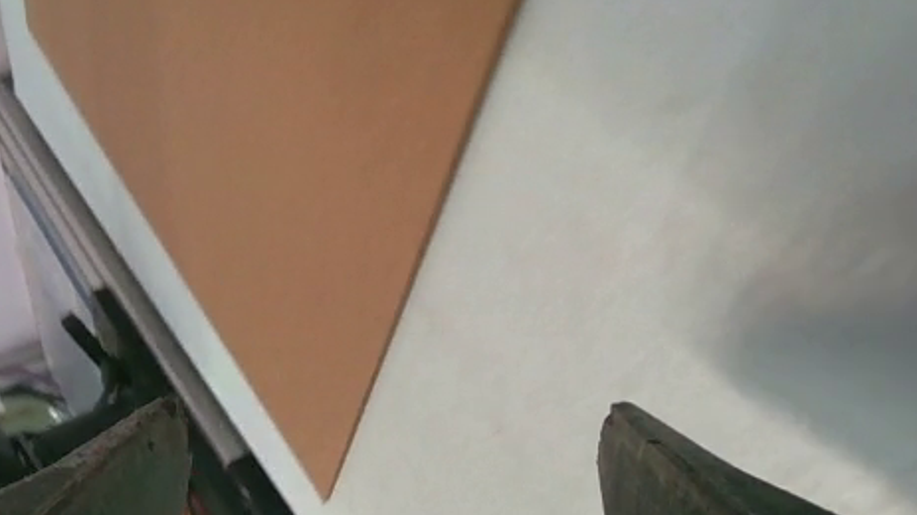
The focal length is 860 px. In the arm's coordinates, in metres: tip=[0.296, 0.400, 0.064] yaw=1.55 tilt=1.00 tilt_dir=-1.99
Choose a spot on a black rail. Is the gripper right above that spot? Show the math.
Black rail: pixel (149, 367)
Where the gripper would land: (595, 326)
Offset right in the picture ≈ -0.291 m
Offset up in the picture ≈ -0.175 m
Picture right, in the arm's axes = (cos(yaw), sin(yaw)) = (cos(1.55), sin(1.55)) = (0.021, 1.000)
Picture up, in the arm's axes = (-sin(yaw), cos(yaw)) = (-1.000, 0.021)
Move = offset right × picture right + offset up × picture up = -0.291 × (0.021, 1.000) + (-0.175) × (-1.000, 0.021) = (0.169, -0.295) m
Target = tip + move = (0.296, 0.400) + (0.169, -0.295) = (0.465, 0.105) m
Distance to move = √(0.169² + (-0.295)²) = 0.340 m
Lined up (within 0.02 m)? 0.340 ≥ 0.02, so no
